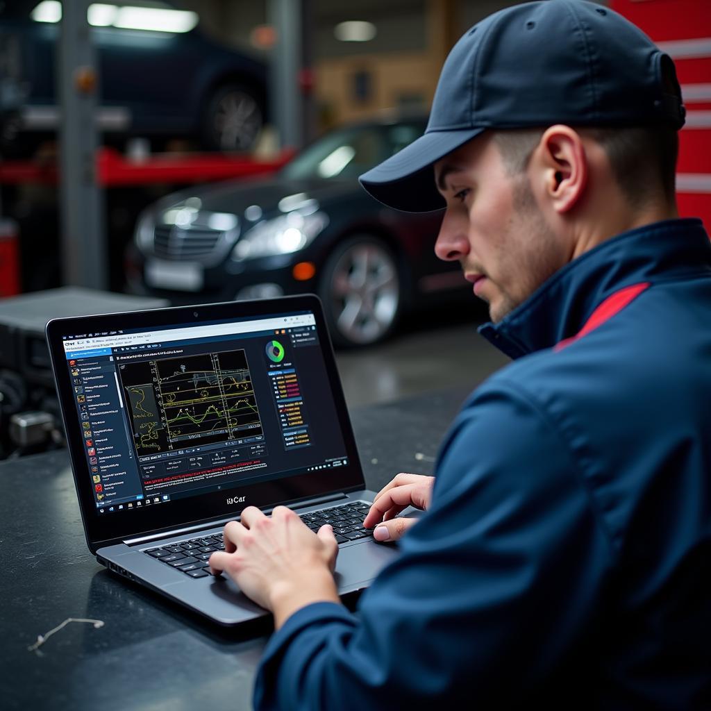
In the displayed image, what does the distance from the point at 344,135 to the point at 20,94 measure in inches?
95.0

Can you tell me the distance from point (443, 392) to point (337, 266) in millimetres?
3762

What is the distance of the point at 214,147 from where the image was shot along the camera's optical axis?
31.5 feet

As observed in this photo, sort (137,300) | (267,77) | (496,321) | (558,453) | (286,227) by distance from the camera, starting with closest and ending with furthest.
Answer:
1. (558,453)
2. (496,321)
3. (137,300)
4. (286,227)
5. (267,77)

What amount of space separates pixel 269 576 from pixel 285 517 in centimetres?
10

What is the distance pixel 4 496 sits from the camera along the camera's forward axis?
5.51 ft

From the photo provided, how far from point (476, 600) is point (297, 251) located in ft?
17.2

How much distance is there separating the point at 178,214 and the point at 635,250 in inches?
231

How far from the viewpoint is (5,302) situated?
102 inches

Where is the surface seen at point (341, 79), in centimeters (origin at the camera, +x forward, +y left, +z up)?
(2084, 27, 555)

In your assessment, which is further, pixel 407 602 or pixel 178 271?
pixel 178 271

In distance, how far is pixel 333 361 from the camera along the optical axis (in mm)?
1612

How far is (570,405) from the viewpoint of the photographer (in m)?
0.84

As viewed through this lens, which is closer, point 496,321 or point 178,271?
point 496,321

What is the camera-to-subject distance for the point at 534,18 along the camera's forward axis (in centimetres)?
99

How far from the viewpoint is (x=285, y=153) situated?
30.9 feet

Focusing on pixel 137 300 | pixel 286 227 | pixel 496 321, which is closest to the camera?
pixel 496 321

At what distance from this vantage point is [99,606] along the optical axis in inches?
48.3

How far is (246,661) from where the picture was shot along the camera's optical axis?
1090mm

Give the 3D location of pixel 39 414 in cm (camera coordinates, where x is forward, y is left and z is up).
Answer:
(214, 65, -12)

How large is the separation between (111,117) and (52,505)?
7.42 m

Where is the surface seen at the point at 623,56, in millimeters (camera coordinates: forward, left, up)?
(972, -252, 280)
